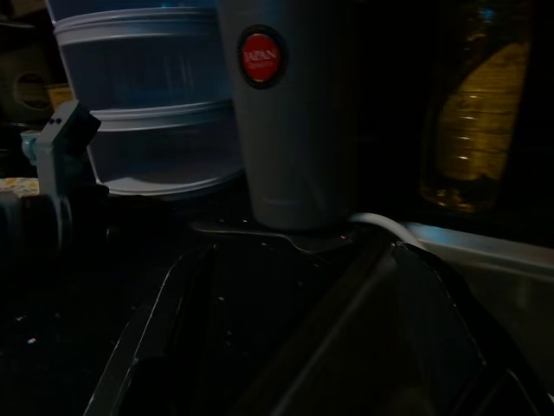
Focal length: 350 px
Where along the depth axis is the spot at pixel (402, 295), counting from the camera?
approx. 9.9 centimetres
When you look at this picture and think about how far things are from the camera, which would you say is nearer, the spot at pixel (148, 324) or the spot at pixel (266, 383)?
the spot at pixel (148, 324)
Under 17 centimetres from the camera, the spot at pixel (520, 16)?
no
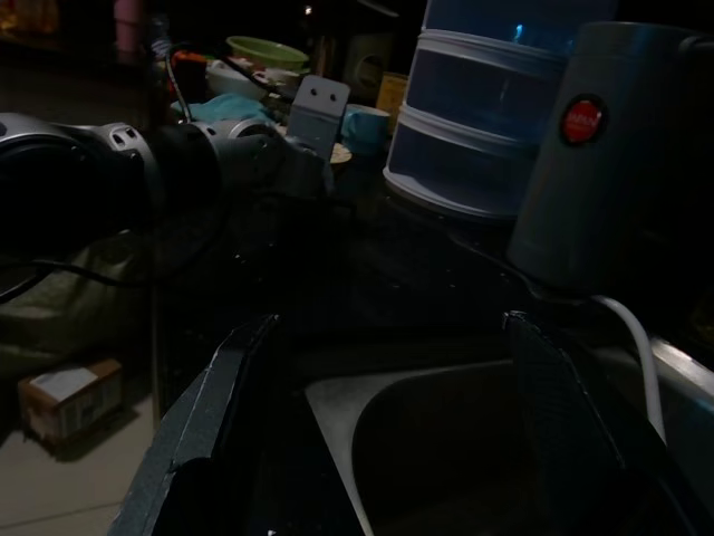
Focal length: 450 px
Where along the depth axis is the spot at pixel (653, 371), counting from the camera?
approx. 39.0 centimetres
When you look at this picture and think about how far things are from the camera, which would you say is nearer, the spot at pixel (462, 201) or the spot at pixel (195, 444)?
the spot at pixel (195, 444)
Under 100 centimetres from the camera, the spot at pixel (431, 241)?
yes
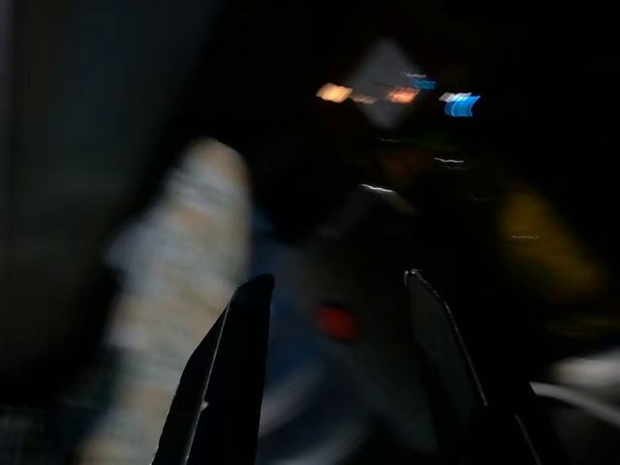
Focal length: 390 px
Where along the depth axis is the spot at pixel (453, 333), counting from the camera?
approx. 8.0 centimetres
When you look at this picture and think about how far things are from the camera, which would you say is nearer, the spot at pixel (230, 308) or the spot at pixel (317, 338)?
the spot at pixel (230, 308)
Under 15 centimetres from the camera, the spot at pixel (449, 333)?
yes
